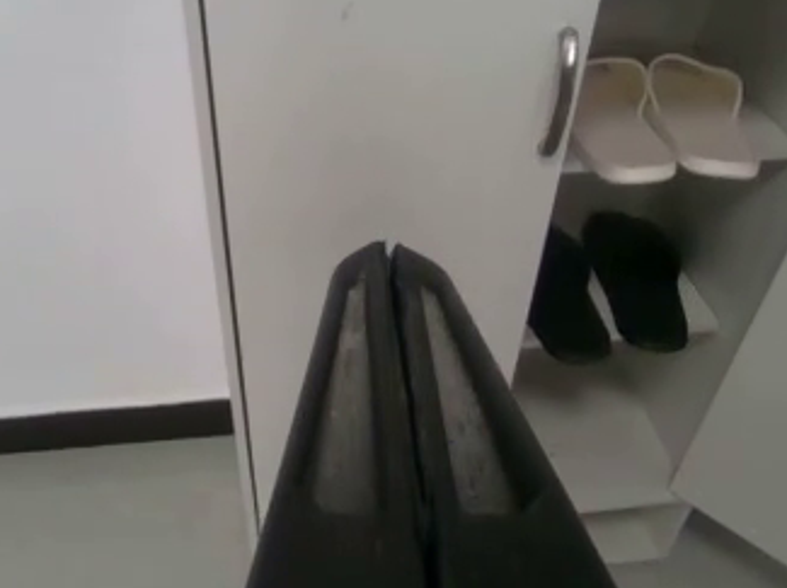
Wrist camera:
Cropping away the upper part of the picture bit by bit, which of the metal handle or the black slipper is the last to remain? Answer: the black slipper
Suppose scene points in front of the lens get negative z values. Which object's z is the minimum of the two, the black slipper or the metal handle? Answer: the black slipper
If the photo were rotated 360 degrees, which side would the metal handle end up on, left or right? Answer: right
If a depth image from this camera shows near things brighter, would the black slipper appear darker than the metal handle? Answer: yes
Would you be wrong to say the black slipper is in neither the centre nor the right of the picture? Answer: yes
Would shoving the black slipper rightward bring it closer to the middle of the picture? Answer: no
